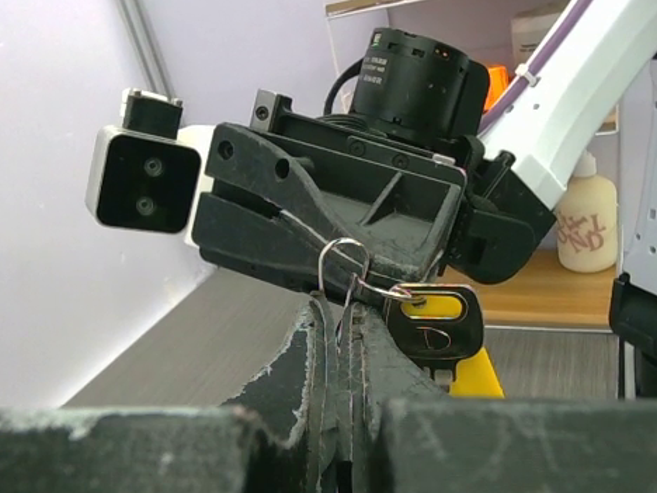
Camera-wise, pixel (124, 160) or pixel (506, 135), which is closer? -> Pixel (124, 160) is closer to the camera.
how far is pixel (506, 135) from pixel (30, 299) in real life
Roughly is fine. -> Best guess: 696 mm.
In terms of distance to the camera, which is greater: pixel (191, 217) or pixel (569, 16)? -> Probably pixel (569, 16).
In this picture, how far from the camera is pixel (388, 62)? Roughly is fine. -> 275 mm or so.
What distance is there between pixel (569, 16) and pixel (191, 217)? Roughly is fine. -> The distance is about 263 mm.
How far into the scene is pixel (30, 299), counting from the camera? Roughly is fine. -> That's 771 mm.
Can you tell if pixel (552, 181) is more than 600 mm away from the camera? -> No
